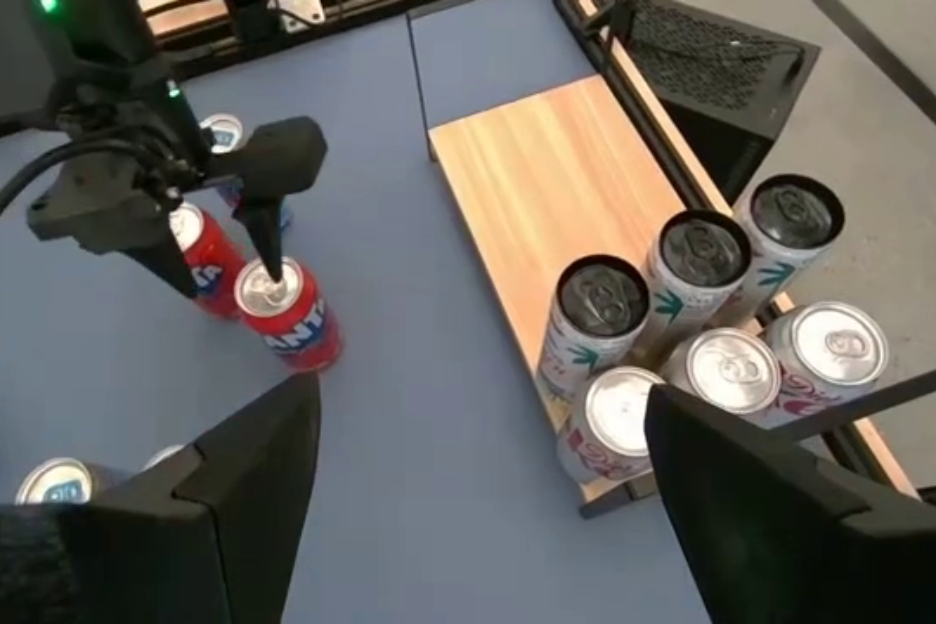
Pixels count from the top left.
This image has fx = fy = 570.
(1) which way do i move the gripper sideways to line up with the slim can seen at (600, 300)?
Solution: right
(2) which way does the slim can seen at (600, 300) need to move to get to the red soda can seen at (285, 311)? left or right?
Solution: left
